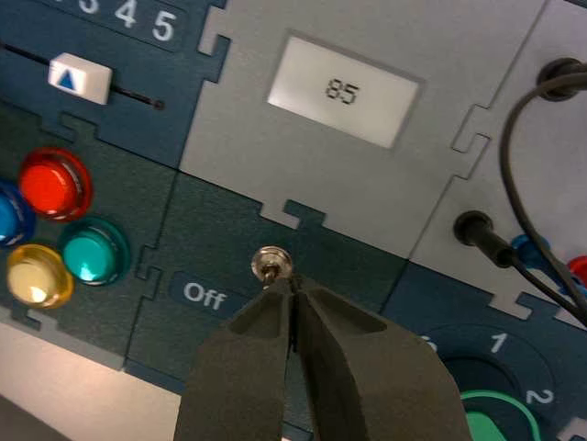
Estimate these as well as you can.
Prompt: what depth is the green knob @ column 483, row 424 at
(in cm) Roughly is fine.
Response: 15 centimeters.

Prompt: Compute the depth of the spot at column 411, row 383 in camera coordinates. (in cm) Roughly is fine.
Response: 7 centimeters.

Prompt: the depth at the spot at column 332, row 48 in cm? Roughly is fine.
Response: 14 centimeters.

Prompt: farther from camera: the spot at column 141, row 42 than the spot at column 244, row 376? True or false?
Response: True.

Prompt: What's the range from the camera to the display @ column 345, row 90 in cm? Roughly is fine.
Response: 14 centimeters.

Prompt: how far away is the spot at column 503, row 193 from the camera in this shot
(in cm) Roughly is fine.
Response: 15 centimeters.

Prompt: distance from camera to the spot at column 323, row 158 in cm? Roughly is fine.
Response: 15 centimeters.

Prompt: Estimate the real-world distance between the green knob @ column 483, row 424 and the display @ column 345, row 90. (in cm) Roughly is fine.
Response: 14 centimeters.

